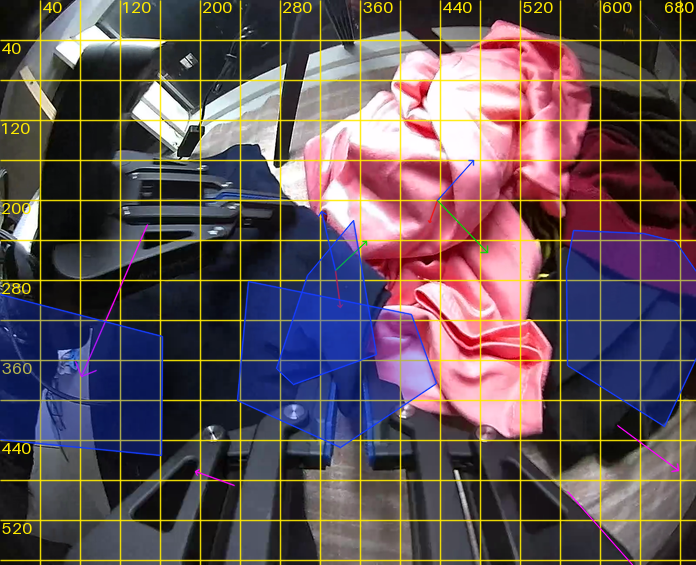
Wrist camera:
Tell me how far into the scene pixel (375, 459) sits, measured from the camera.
About 62 millimeters.
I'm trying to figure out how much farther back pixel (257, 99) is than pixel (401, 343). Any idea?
About 186 millimeters.
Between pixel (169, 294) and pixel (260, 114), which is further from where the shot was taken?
Pixel (260, 114).
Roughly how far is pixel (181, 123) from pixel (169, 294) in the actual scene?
About 367 millimeters.
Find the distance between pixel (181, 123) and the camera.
About 334 millimeters.
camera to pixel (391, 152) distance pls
About 105 millimeters.
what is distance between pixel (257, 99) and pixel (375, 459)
About 428 millimeters.
